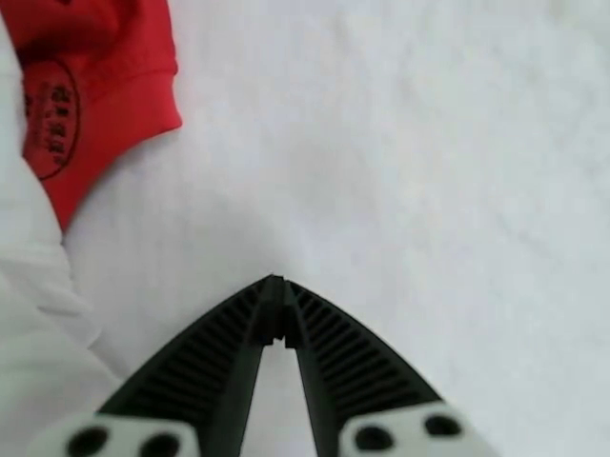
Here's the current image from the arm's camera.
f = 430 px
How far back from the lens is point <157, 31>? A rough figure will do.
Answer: ~0.11 m
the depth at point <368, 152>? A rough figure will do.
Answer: ~0.12 m
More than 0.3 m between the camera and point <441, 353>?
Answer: nope
